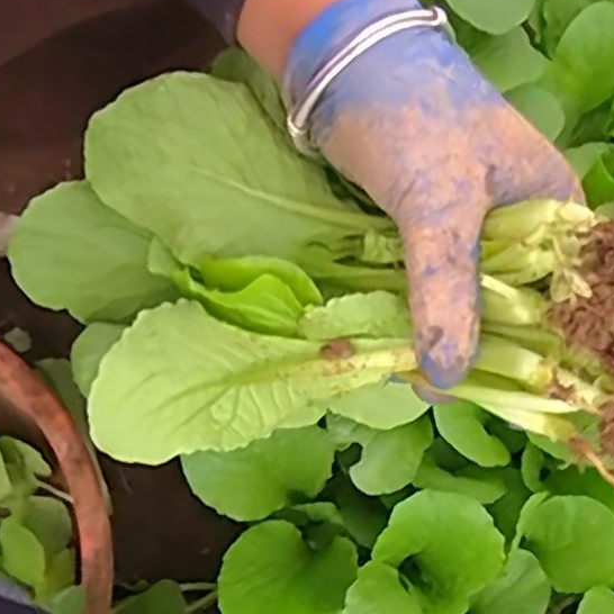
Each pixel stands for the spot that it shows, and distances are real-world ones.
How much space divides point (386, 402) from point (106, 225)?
177 millimetres

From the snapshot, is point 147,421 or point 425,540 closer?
point 147,421

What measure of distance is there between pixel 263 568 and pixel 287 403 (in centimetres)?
17.7

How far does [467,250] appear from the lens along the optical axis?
9.44 inches

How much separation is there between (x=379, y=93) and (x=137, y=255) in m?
0.142

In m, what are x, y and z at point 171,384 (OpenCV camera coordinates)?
(-0.056, 0.033, 0.329)

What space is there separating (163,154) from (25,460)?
1.224 feet

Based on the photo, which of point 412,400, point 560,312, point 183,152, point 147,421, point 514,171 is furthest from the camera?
point 412,400

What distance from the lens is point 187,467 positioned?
43.1 centimetres

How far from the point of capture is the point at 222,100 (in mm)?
307

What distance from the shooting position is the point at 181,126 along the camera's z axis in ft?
1.002

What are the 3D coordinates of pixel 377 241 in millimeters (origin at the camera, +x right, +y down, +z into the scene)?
(24, -22, 267)

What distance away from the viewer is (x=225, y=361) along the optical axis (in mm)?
313

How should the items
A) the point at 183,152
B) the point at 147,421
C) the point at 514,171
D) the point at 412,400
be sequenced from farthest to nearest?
the point at 412,400, the point at 147,421, the point at 183,152, the point at 514,171

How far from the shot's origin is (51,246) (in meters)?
0.343

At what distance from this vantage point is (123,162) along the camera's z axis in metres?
0.309

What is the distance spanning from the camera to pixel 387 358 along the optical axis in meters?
0.268

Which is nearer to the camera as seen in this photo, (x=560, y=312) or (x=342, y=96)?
(x=560, y=312)

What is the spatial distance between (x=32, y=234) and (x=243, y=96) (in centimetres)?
10.8

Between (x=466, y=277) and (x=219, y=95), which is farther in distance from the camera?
(x=219, y=95)

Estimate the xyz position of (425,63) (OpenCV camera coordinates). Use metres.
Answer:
(0.038, -0.078, 0.253)

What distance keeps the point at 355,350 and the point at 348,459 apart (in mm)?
181

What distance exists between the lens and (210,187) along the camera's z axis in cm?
30.4
